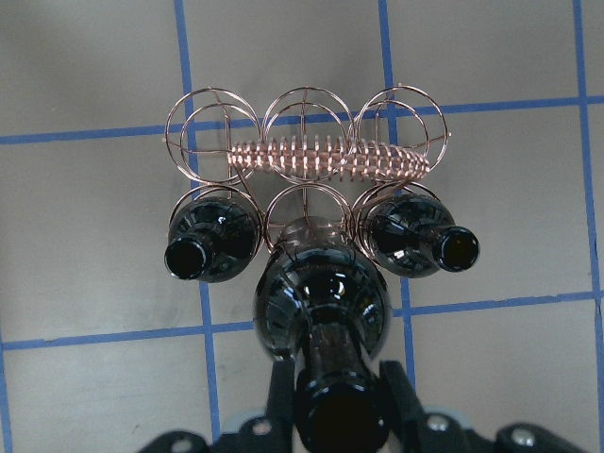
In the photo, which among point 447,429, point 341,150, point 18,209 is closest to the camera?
point 447,429

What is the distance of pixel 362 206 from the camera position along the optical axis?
421mm

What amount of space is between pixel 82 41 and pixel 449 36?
42.3 cm

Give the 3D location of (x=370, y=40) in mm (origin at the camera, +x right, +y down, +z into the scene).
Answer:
(73, -213, 507)

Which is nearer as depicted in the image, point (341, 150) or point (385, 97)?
point (341, 150)

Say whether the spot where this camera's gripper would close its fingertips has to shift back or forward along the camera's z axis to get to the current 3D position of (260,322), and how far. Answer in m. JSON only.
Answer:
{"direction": "forward", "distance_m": 0.058}

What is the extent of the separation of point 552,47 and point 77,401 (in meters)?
0.698

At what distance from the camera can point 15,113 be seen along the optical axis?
49.4cm

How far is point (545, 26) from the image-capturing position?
0.514 m

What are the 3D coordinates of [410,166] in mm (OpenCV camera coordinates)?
(47, -26, 202)

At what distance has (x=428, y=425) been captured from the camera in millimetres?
111

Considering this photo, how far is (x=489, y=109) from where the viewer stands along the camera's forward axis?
0.515m

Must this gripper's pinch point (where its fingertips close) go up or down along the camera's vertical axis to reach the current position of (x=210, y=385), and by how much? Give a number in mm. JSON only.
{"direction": "down", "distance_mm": 131}

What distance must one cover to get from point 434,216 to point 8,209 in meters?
0.469

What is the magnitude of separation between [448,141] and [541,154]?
0.113m

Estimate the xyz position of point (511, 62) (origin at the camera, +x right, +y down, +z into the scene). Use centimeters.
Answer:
(24.0, -19.0, 51.4)

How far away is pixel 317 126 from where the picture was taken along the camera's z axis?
0.507 m

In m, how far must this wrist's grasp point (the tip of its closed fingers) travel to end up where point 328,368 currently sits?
0.033

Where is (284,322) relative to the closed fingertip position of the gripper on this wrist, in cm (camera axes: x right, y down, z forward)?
(-2.1, -1.5, 4.0)

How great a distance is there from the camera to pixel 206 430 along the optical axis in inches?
20.26

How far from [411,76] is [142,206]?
348 millimetres

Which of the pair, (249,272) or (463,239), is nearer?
(463,239)

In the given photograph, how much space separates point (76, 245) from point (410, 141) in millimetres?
405

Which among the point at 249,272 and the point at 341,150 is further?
the point at 249,272

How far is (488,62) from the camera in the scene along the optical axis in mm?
513

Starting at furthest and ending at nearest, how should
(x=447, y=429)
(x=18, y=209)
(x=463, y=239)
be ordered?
(x=18, y=209) > (x=463, y=239) > (x=447, y=429)

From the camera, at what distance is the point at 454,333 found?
522 millimetres
